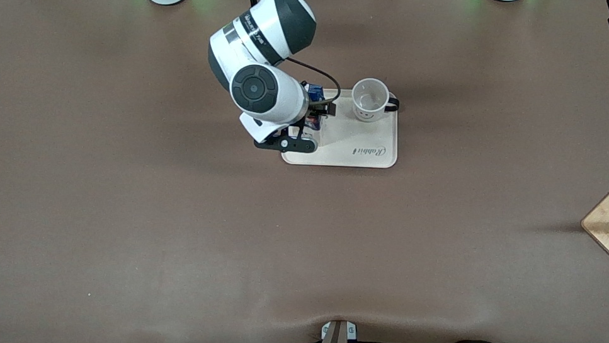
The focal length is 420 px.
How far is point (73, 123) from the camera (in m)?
1.155
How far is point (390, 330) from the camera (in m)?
0.946
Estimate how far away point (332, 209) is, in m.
1.057
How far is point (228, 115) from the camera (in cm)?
115.2
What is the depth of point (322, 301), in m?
0.974
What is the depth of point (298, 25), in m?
0.619
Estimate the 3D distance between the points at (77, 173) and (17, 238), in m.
0.204
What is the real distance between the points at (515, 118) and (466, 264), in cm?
41.6
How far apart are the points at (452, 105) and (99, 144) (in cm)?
97.3
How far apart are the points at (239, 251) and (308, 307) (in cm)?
21.5
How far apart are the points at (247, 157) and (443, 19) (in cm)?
70.5
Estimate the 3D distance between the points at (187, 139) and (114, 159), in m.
0.196
